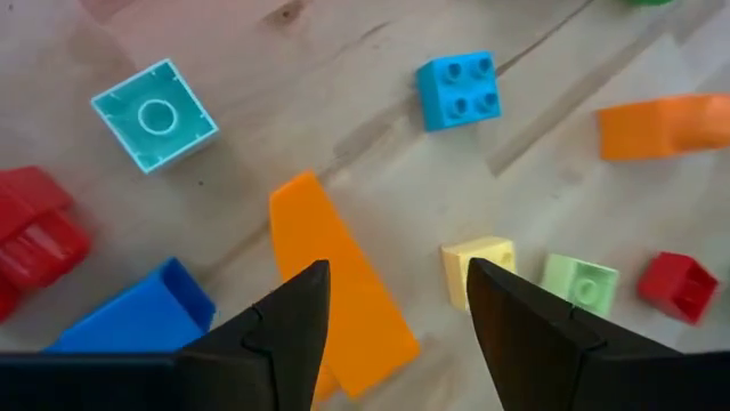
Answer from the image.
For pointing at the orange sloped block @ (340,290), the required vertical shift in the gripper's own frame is down.
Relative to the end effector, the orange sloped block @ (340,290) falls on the left.
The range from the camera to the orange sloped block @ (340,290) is 15.3cm.
